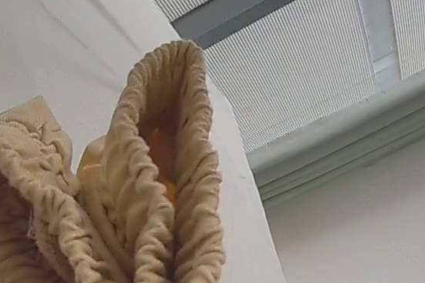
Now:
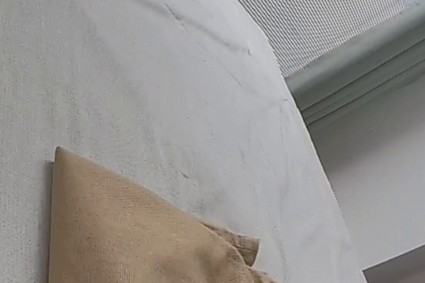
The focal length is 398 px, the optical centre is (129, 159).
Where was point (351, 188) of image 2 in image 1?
[302, 266]
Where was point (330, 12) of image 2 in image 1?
[297, 93]
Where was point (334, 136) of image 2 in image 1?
[290, 213]
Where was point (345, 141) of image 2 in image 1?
[300, 218]
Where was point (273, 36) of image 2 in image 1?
[239, 110]
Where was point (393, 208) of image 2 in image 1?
out of view
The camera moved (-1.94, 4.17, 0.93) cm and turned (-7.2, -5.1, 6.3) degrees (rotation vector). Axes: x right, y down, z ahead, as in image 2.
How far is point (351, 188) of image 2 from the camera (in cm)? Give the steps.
Same point in image 1: (302, 266)
Lens distortion: too large to triangulate
Depth by eye ≈ 180.7 cm
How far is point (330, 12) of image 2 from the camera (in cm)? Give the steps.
Same point in image 1: (297, 93)
Lens distortion: too large to triangulate
Depth by eye ≈ 150.1 cm
